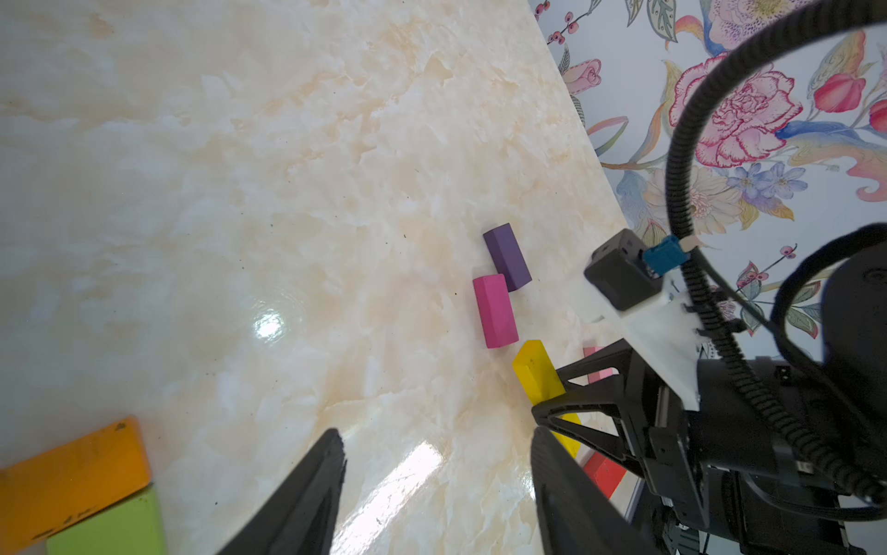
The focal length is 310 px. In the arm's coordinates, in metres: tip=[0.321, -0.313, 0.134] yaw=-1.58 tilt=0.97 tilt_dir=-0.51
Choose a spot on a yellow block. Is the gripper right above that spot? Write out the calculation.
Yellow block: pixel (534, 368)
Spot straight below the gripper: (325, 419)
Offset right in the image ≈ 0.137 m
Offset up in the image ≈ 0.029 m
Image right, in the arm's axes = (cos(yaw), sin(yaw)) = (cos(-1.58), sin(-1.58)) = (-0.009, -1.000)
Image up, in the arm's axes = (-sin(yaw), cos(yaw)) = (1.000, -0.009)
Move = offset right × image right + offset up × image up = 0.137 × (-0.009, -1.000) + 0.029 × (1.000, -0.009) = (0.028, -0.137) m
Target = tip + move = (0.321, -0.313) + (0.028, -0.137) = (0.349, -0.450) m
Length of the move = √(0.028² + (-0.137)²) = 0.140 m
Lined up (within 0.02 m)? 0.140 ≥ 0.02, so no
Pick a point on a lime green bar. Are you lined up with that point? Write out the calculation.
Lime green bar: pixel (124, 528)
Spot straight below the gripper: (325, 419)
Offset right in the image ≈ -0.080 m
Offset up in the image ≈ -0.034 m
Image right, in the arm's axes = (cos(yaw), sin(yaw)) = (cos(-1.58), sin(-1.58)) = (-0.009, -1.000)
Image up, in the arm's axes = (-sin(yaw), cos(yaw)) = (1.000, -0.009)
Move = offset right × image right + offset up × image up = -0.080 × (-0.009, -1.000) + (-0.034) × (1.000, -0.009) = (-0.033, 0.080) m
Target = tip + move = (0.321, -0.313) + (-0.033, 0.080) = (0.288, -0.233) m
Length of the move = √((-0.033)² + 0.080²) = 0.087 m
Lined up (within 0.02 m)? 0.087 ≥ 0.02, so no
